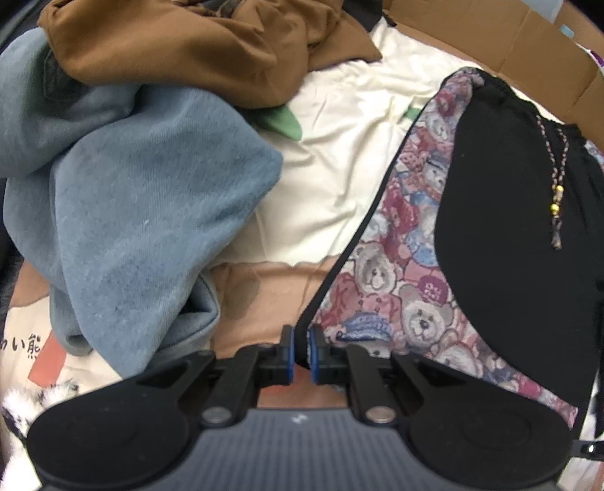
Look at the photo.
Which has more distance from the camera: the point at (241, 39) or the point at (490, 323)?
the point at (490, 323)
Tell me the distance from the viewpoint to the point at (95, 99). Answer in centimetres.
12.0 cm
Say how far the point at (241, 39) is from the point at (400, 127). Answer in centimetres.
18.8 cm
